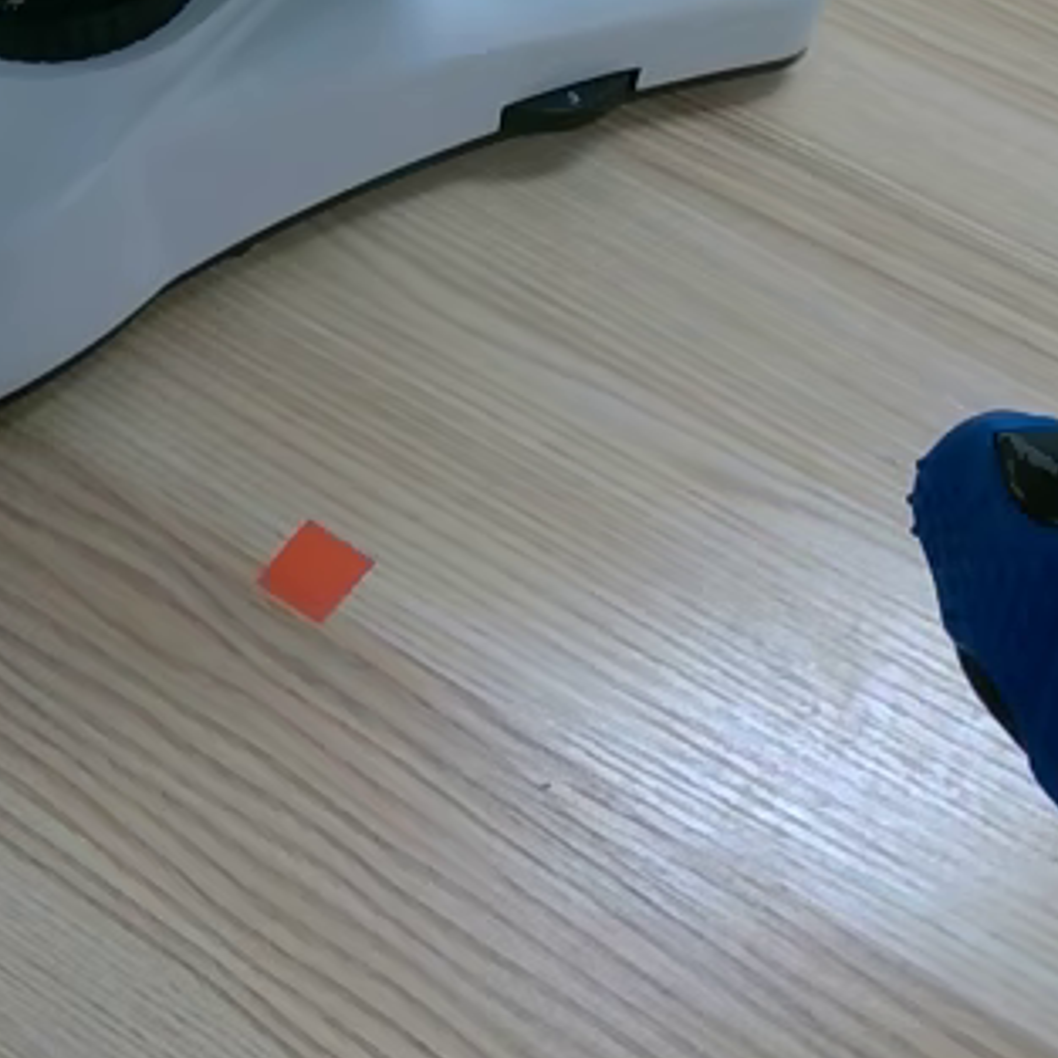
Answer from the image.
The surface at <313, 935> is 0.0 cm above the tabletop.
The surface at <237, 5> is 6.8 cm above the tabletop.
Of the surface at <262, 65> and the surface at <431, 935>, the surface at <431, 935> is lower.
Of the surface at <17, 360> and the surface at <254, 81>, the surface at <254, 81> is higher.
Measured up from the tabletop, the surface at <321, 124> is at 4.2 cm.
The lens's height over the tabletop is 27.7 cm.
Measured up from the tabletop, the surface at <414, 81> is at 4.3 cm.
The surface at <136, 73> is 7.2 cm above the tabletop.
